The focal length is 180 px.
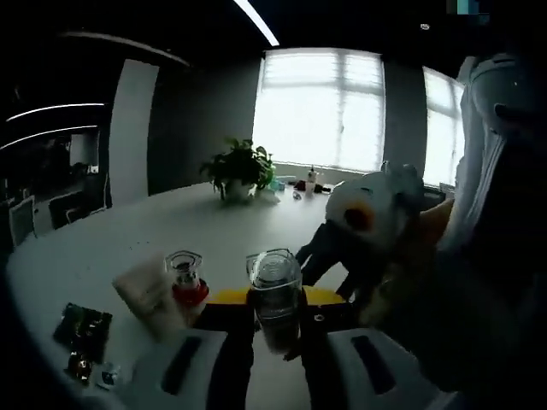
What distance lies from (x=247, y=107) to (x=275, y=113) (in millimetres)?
431

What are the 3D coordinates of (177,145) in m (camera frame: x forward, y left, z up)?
(2.781, 1.799, 1.072)

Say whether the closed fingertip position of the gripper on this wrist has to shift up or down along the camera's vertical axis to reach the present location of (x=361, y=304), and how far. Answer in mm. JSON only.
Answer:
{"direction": "down", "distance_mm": 39}

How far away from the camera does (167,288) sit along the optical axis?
0.137m

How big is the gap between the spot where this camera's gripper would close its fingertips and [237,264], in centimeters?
33.7

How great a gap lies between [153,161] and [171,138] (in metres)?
0.533

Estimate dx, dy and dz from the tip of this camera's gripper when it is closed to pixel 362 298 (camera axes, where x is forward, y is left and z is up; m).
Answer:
(0.010, -0.080, -0.034)

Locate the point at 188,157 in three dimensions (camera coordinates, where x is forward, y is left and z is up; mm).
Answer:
(2781, 1530, 819)

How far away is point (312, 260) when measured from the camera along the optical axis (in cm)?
17.0

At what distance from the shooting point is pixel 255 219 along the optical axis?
2.408ft

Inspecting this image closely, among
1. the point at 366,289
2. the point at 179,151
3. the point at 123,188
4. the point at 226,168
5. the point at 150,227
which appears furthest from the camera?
the point at 179,151

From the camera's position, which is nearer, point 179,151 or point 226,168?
point 226,168

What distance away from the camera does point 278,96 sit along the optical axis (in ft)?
7.294

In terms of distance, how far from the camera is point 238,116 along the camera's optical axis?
2.394 meters

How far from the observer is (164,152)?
2.755 meters

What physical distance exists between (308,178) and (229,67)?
94.59 inches

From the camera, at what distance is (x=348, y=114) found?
6.579 feet

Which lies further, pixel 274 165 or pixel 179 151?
pixel 179 151

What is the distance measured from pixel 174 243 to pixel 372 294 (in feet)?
1.773

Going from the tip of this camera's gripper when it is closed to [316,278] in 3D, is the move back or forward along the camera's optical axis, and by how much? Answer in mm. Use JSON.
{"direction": "forward", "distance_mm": 40}

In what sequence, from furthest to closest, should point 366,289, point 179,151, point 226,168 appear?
point 179,151
point 226,168
point 366,289

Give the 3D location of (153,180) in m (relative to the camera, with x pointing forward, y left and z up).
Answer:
(2.701, 2.239, 0.443)

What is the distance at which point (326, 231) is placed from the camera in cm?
18.4

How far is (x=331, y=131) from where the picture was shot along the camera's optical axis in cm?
213.4

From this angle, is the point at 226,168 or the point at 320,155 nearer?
the point at 226,168

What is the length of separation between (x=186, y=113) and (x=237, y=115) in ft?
3.572

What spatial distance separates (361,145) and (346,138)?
208mm
